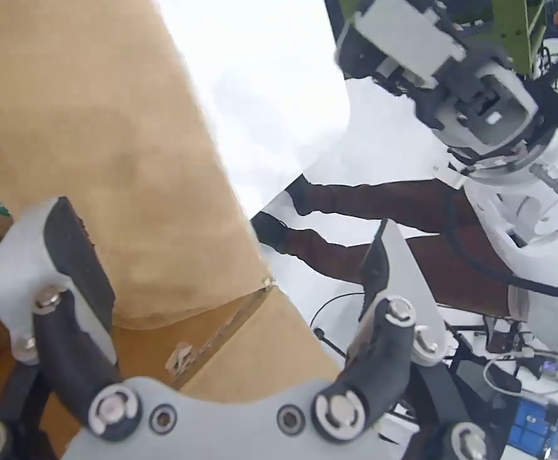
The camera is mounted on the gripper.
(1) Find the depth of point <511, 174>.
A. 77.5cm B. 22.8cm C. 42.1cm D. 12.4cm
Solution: B
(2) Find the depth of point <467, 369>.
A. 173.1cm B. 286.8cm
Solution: A
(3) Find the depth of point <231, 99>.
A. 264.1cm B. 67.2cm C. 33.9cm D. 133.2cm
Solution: C
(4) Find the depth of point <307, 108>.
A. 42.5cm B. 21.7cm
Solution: A
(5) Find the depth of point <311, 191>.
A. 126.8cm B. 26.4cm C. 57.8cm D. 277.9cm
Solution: A
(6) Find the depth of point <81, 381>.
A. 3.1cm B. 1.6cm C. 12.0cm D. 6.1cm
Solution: D
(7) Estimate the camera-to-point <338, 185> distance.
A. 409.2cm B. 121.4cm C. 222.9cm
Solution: B
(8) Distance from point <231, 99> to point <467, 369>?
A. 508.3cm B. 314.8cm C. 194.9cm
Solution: C
